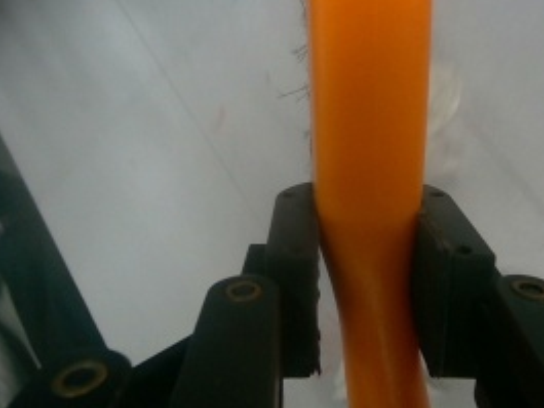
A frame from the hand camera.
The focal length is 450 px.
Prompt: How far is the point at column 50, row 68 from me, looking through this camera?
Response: around 24.5 cm

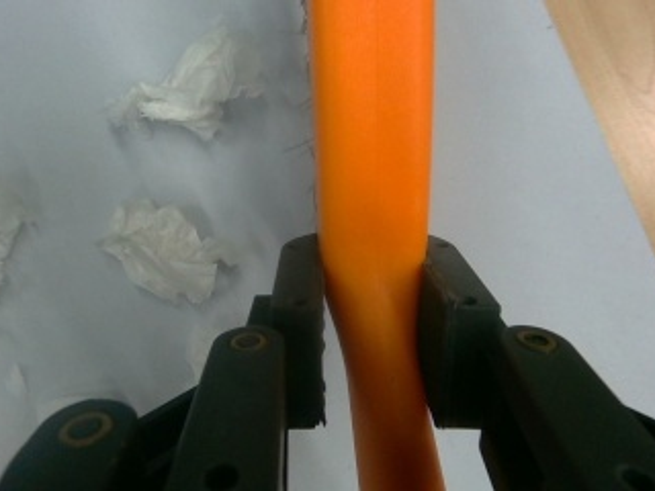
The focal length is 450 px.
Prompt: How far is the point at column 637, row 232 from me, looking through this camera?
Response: around 18.5 cm

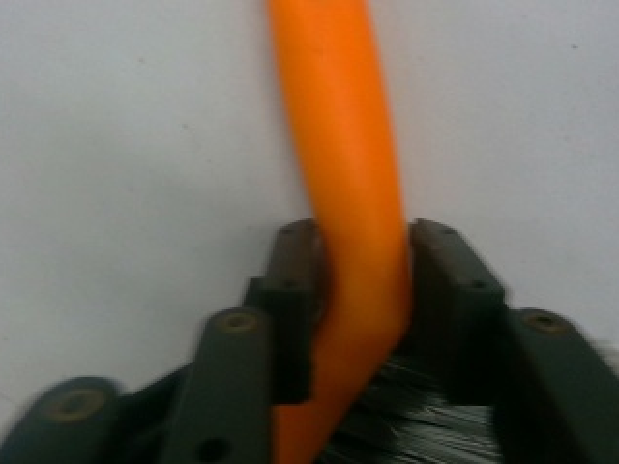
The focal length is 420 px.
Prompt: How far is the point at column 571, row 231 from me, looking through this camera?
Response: around 10.6 cm

